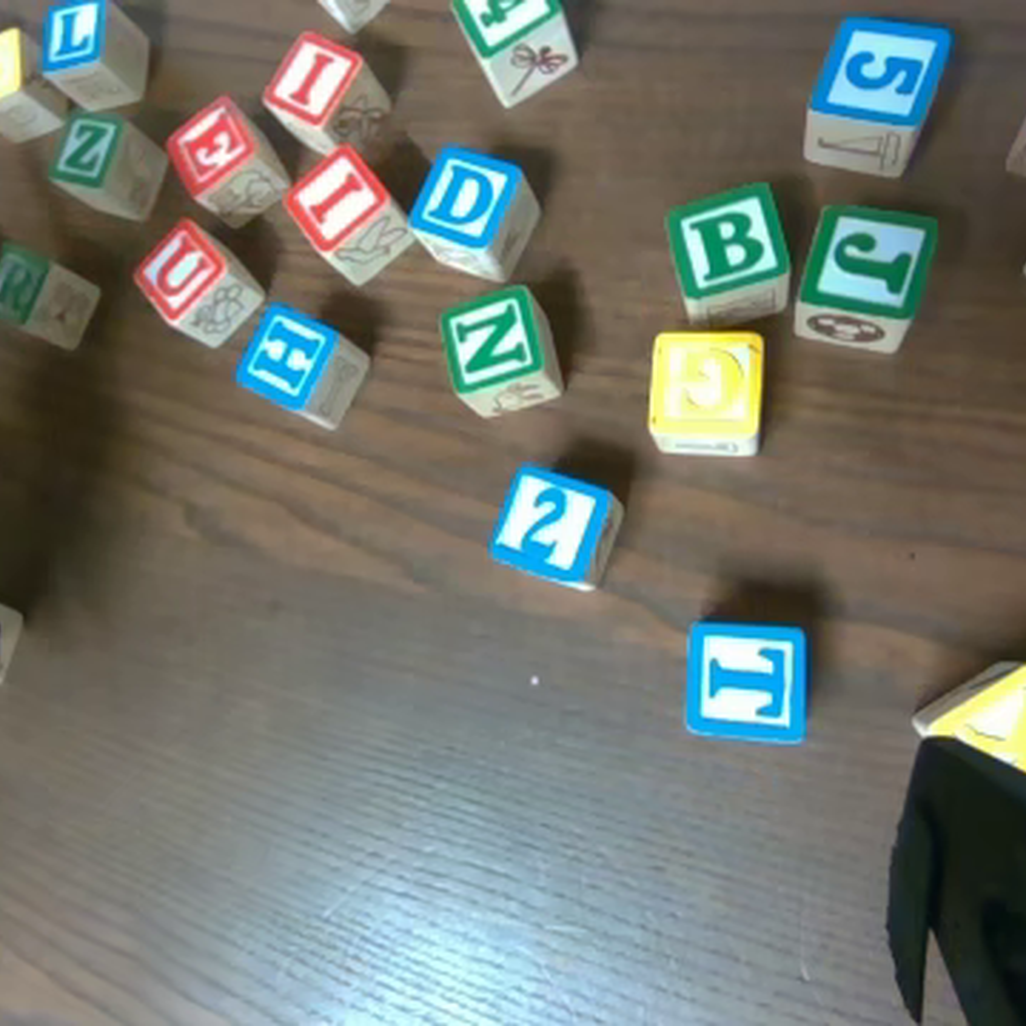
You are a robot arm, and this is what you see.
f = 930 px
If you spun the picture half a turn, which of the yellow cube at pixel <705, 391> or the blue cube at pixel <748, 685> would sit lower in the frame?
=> the yellow cube
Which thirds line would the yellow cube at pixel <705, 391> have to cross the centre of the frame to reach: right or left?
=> left
